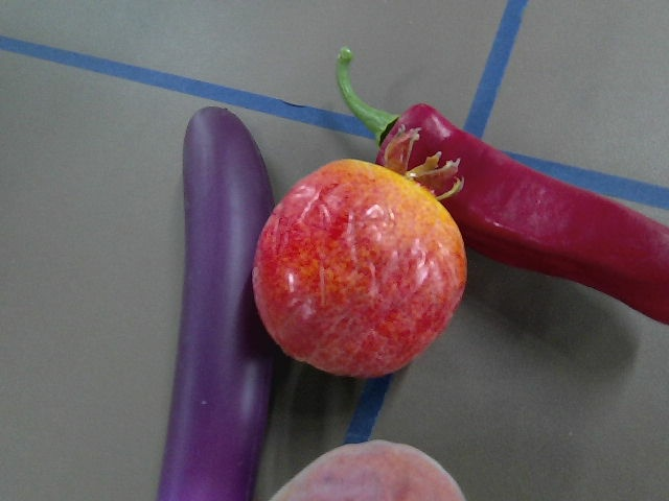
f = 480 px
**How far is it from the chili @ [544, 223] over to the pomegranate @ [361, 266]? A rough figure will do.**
73mm

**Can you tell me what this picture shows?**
A purple eggplant, a red and yellow pomegranate, a big red chili pepper and part of a pinkish rounded fruit lie on a gray surface marked with blue tape.

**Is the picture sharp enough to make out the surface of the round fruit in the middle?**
Yes, it is clear enough to see the fruit's mottled coloring and shiny highlights.

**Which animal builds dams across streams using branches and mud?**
Beavers build dams from branches and mud.

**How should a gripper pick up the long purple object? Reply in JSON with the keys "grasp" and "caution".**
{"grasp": "Close the fingers across its narrow width, partway along its length", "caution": "Avoid bumping the round fruit resting right beside it"}

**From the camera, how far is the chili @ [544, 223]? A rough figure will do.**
172mm

